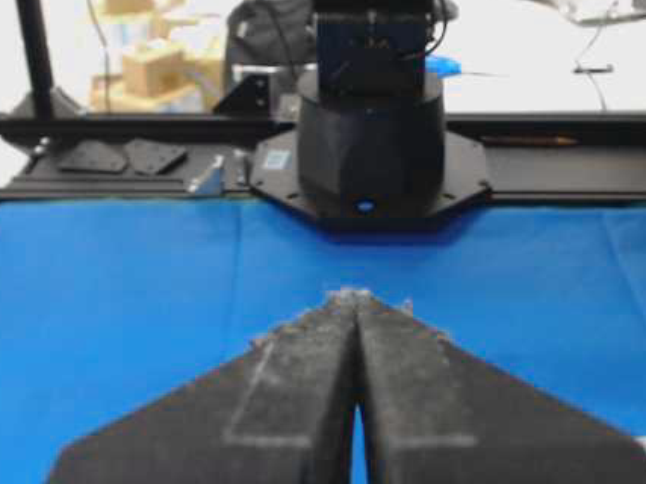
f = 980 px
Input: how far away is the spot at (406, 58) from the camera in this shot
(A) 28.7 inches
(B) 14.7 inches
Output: A
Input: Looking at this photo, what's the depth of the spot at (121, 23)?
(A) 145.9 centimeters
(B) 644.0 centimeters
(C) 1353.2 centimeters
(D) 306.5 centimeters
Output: D
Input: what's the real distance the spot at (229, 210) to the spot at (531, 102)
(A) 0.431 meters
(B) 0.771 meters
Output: A
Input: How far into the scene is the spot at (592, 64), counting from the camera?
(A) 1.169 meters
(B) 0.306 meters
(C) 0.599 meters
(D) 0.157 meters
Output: A
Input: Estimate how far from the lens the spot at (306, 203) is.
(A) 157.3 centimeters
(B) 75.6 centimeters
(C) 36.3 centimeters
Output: B
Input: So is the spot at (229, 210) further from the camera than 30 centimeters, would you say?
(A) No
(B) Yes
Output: B
